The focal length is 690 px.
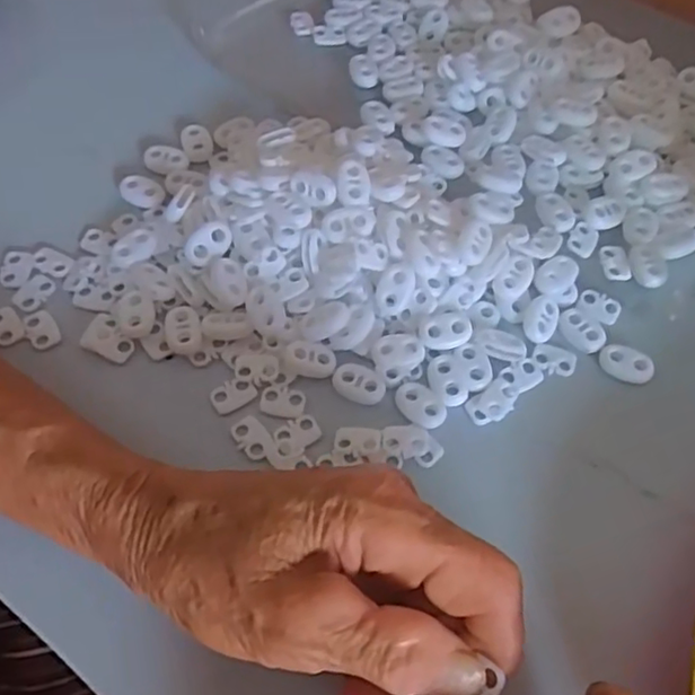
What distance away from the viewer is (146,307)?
29.4cm

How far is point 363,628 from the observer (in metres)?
0.182

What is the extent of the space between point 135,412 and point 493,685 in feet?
0.550

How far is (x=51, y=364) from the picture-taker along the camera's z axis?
0.287 meters

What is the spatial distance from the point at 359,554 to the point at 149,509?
65 mm

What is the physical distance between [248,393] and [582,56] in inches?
9.61

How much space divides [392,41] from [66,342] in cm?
23.4

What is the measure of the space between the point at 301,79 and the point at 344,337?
16.2 centimetres

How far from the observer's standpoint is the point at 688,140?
0.344 m

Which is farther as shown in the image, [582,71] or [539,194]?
[582,71]

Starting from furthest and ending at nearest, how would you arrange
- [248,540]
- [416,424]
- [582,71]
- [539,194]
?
[582,71] → [539,194] → [416,424] → [248,540]

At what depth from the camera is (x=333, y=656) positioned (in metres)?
0.180

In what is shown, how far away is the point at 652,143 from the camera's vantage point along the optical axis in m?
0.331

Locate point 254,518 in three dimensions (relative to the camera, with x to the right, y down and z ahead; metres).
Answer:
(-0.026, 0.049, 0.195)

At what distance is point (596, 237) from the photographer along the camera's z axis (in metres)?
0.314

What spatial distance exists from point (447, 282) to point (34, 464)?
6.98 inches

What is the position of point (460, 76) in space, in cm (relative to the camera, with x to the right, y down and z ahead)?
(5.8, -13.9, 35.3)

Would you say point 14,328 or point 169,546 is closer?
point 169,546

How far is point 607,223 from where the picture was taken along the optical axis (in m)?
0.317

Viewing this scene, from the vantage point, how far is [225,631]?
0.188 metres

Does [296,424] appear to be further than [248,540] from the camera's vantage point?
Yes

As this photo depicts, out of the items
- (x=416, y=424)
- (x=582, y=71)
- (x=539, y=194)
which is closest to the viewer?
(x=416, y=424)

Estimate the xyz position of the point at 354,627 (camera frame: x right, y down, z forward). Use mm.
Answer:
(2, 74, 182)
